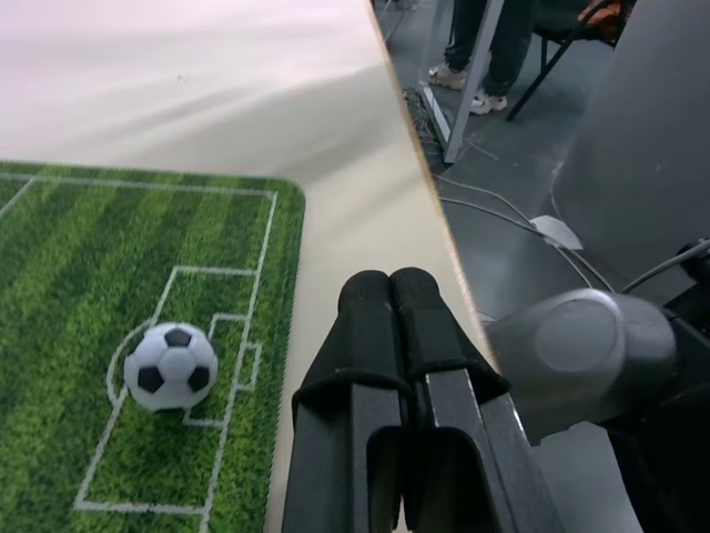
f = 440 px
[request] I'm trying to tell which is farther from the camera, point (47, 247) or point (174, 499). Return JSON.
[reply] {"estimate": "point (47, 247)"}
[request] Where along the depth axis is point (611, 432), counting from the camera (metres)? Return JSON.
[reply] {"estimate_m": 0.320}
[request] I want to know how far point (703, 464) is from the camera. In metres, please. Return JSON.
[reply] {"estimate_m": 0.244}
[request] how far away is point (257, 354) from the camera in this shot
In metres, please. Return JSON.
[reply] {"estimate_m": 0.141}
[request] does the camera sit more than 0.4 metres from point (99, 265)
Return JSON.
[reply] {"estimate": false}
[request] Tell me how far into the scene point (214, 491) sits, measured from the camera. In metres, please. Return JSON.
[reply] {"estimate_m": 0.111}
